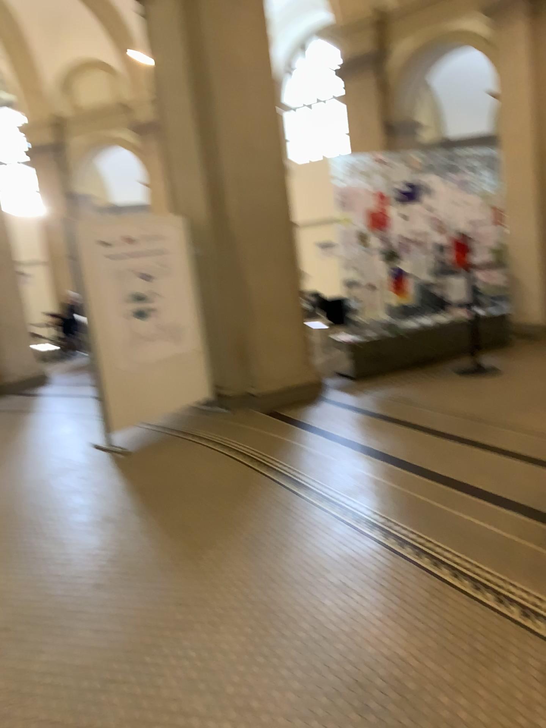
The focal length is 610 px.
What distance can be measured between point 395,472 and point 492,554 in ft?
3.81

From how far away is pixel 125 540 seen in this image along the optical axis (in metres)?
3.38

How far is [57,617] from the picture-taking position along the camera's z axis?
106 inches

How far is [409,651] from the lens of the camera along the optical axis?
2184 mm

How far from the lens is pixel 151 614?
2.63 m

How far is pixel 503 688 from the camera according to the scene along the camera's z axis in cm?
196

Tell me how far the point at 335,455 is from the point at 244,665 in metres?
2.17

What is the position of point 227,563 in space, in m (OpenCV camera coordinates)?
(-0.23, 0.99, 2.98)

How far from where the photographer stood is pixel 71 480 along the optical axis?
4.49 meters

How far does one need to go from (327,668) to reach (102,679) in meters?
0.83

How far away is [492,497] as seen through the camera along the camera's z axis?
3314mm

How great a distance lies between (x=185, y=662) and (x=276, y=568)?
0.69 m

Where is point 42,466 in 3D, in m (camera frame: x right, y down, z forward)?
(-1.87, 0.84, 4.91)

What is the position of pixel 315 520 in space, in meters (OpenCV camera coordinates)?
(0.23, 0.87, 3.34)

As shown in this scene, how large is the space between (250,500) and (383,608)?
1.41 m

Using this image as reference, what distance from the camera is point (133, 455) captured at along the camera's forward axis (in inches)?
194

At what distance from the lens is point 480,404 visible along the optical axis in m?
4.94
